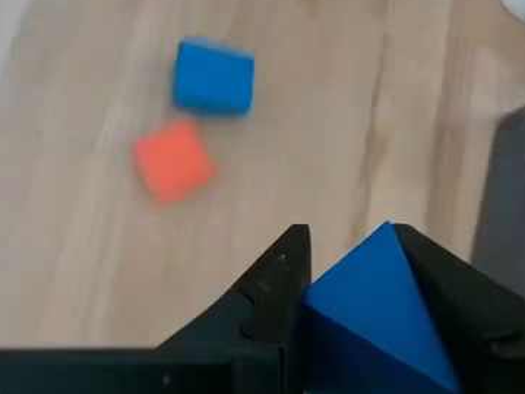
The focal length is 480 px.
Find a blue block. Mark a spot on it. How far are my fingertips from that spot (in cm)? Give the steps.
Where the fingertips would meet: at (349, 247), depth ≈ 11.0 cm
Blue block: at (211, 91), depth ≈ 21.7 cm
Ahead = object depth - fingertip depth = 21.7 - 11.0 = 10.7 cm
Right of the fingertips ≈ -5.3 cm
Down from the fingertips ≈ -5.2 cm
Total distance = √(ahead² + right² + down²) = √(10.7² + (-5.3)² + (-5.2)²) = 13.0 cm
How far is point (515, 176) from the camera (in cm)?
27.7
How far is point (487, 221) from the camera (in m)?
0.287
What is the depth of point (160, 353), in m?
0.035
